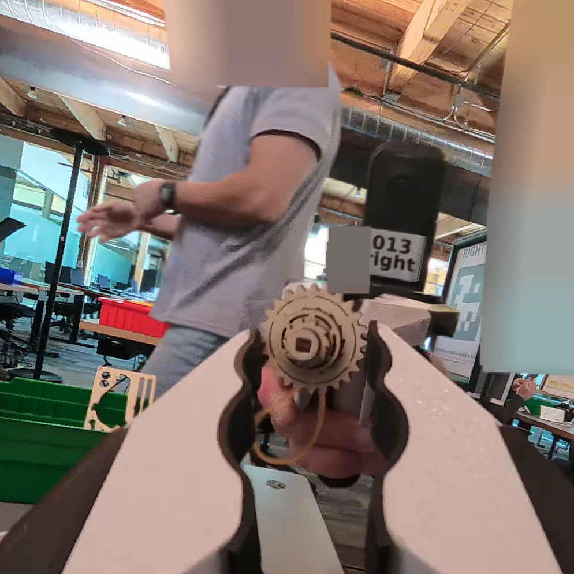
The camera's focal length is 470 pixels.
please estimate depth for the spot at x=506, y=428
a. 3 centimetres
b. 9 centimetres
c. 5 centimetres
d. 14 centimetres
b

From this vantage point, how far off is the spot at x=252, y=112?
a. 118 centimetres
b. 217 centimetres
a

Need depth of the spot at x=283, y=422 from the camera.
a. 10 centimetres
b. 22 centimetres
b

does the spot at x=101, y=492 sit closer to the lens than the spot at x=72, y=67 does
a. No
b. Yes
b

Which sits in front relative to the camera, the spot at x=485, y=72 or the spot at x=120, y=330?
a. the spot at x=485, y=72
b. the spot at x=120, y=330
b

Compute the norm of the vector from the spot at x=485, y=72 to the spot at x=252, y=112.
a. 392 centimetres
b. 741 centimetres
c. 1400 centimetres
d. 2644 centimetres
a

